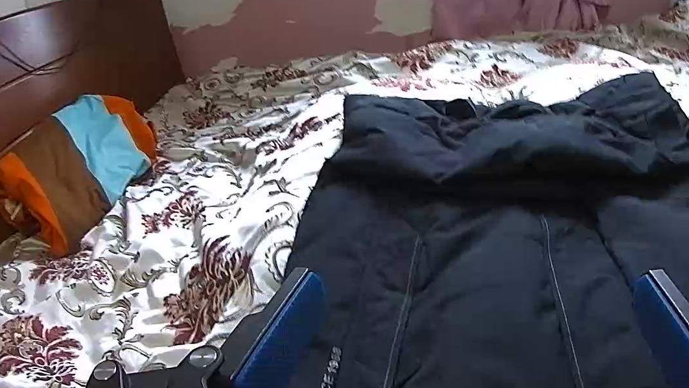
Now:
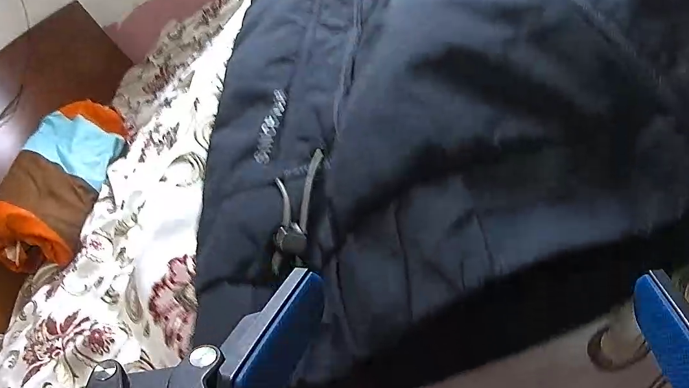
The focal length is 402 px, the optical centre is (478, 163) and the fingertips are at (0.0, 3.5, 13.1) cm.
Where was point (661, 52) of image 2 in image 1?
out of view
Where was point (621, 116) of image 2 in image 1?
out of view
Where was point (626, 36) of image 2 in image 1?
out of view
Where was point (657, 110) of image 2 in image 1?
out of view
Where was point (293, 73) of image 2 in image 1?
[349, 323]
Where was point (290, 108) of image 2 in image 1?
[342, 366]
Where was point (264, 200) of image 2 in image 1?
out of view
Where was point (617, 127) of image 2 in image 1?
out of view
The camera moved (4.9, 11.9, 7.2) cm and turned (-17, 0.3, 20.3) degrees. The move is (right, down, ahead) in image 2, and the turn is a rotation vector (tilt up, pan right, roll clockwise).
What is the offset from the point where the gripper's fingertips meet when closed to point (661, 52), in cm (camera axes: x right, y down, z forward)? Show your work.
Match in image 1: out of view, so can't triangulate
Depth by eye ~ 14.9 cm
Right of the camera ~ 7.5 cm
Down from the camera ~ -4.5 cm
Offset = (right, down, depth) - fingertips = (7.5, -4.5, 14.9) - (0.0, 3.5, 13.1) = (7.5, -8.0, 1.8) cm
Is that point where the fingertips would close? no
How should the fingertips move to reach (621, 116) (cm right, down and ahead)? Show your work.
Match in image 1: out of view, so can't triangulate
Depth by eye ~ 14.0 cm
Right of the camera ~ 5.2 cm
Down from the camera ~ -1.7 cm
Offset = (right, down, depth) - fingertips = (5.2, -1.7, 14.0) - (0.0, 3.5, 13.1) = (5.2, -5.2, 0.9) cm
Is that point where the fingertips would close? no
